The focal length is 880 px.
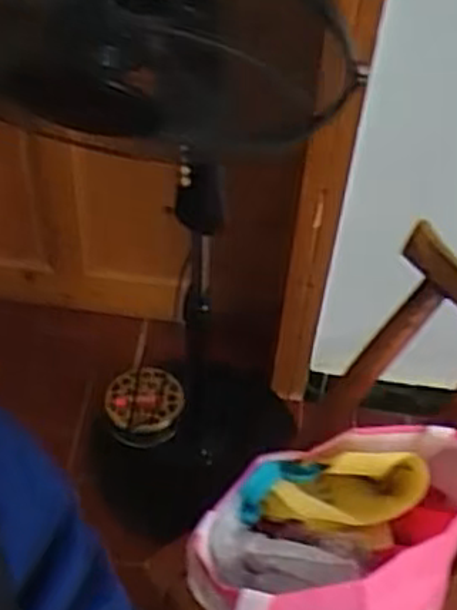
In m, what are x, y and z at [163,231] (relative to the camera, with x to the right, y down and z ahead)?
(-0.117, -0.129, 1.597)

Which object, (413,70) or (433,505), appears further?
(413,70)

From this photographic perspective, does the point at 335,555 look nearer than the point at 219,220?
Yes

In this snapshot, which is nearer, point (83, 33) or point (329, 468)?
point (83, 33)

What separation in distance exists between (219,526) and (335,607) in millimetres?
136

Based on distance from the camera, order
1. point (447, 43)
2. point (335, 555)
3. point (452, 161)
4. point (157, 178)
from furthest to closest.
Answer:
point (157, 178) → point (452, 161) → point (447, 43) → point (335, 555)

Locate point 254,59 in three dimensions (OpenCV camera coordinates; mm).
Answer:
(22, -209, 782)

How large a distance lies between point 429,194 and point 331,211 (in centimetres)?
14.5

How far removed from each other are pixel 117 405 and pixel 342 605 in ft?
2.69

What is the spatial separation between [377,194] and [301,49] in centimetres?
61.3

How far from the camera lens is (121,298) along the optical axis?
1.75m

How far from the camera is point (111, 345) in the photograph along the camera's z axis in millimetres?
1825

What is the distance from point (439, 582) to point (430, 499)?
11.6 centimetres

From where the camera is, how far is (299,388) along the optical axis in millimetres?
1645

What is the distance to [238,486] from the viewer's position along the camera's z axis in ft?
2.92

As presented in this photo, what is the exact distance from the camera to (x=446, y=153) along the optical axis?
1220 millimetres

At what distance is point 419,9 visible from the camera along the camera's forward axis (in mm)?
1039

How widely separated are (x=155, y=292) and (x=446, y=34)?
0.84m

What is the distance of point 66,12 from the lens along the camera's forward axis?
28.85 inches

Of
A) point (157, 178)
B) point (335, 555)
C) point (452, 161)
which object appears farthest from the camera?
point (157, 178)

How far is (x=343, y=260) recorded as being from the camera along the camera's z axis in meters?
1.47

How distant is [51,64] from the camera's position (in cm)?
73.8

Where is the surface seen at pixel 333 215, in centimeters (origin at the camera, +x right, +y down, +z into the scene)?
(15.9, -13.2, 134.5)
